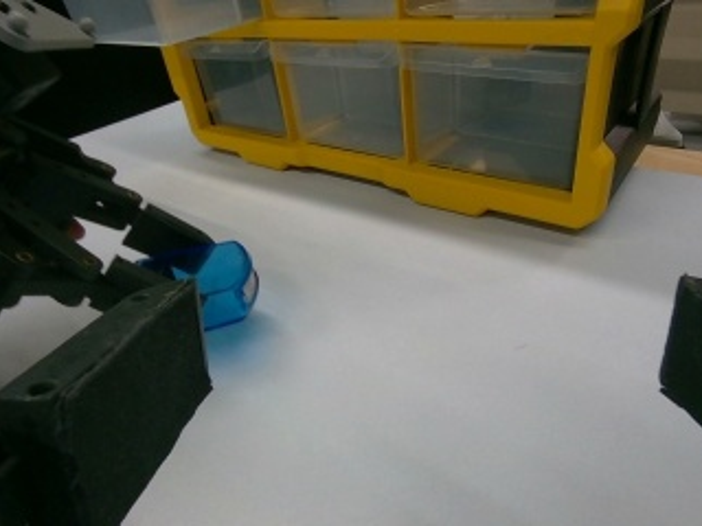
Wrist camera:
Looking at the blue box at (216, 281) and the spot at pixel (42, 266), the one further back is the blue box at (216, 281).
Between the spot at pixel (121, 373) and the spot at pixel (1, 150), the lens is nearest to the spot at pixel (121, 373).
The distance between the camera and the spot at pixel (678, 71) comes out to 0.964 m.
